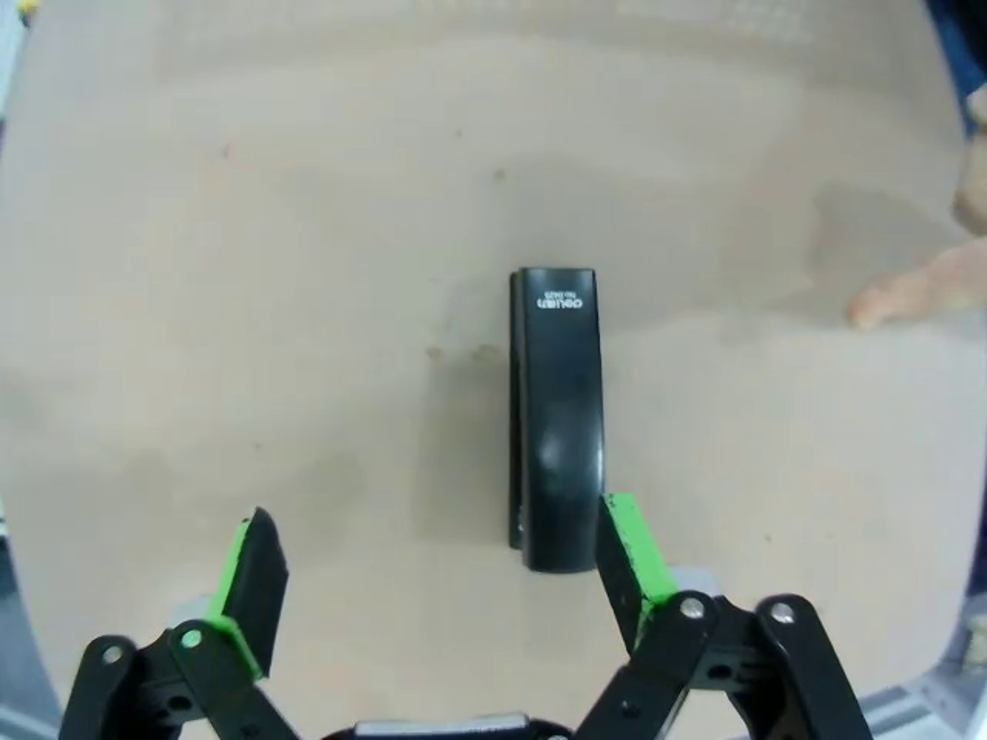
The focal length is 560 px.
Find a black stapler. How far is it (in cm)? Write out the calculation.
Pixel: (555, 433)
Opposite edges: (556, 269), (556, 572)
Size in pixels = 572 - 269 = 303 px
Real size ≈ 10.9 cm
Distance = focal length × real size / size in pixels = 560 × 10.9 / 303 = 20.1 cm
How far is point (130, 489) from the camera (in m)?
0.228
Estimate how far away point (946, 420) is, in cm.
24.9
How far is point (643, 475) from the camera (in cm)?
24.0
